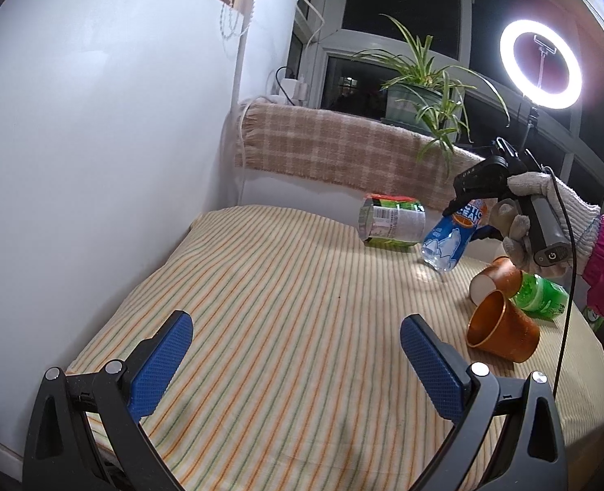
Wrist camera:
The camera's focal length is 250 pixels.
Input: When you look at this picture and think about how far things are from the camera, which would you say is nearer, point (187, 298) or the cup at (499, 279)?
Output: Point (187, 298)
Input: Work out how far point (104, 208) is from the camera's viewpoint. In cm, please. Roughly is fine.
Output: 22 centimeters
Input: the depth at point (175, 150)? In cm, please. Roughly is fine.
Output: 32 centimeters
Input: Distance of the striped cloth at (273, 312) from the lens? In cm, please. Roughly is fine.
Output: 24 centimeters
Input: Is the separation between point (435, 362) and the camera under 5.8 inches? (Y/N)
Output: Y
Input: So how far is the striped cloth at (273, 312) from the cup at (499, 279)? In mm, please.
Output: 308 millimeters
